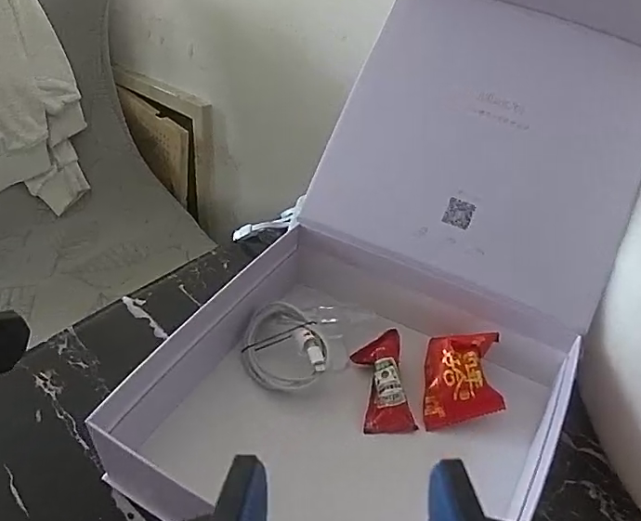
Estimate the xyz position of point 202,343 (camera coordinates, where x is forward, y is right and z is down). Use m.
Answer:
(0.355, -0.075, 0.052)

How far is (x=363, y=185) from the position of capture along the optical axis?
0.412 m

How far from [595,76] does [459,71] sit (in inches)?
3.99

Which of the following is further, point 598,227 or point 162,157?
point 162,157

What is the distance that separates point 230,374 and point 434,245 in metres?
0.164

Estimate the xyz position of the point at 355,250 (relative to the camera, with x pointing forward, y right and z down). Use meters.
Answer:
(0.411, 0.025, -0.007)

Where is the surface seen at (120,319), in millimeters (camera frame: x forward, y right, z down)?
(414, -152, 43)

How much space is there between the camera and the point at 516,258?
36.9 centimetres

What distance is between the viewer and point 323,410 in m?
0.357

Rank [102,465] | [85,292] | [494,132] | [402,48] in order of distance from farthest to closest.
[85,292] > [402,48] > [494,132] > [102,465]

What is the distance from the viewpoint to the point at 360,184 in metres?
0.413

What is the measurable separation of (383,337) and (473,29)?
0.244 m

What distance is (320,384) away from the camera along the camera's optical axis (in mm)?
373

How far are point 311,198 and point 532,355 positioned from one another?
7.72 inches

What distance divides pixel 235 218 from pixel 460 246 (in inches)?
27.71

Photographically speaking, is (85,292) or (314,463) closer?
(314,463)

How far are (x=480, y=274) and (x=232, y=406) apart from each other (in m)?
0.186

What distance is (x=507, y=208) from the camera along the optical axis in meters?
0.375

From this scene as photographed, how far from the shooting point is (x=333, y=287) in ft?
1.435

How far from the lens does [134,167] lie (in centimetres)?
99.4

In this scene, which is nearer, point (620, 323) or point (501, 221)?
point (620, 323)

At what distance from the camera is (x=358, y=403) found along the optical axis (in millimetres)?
363

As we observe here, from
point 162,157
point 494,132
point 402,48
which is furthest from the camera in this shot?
point 162,157
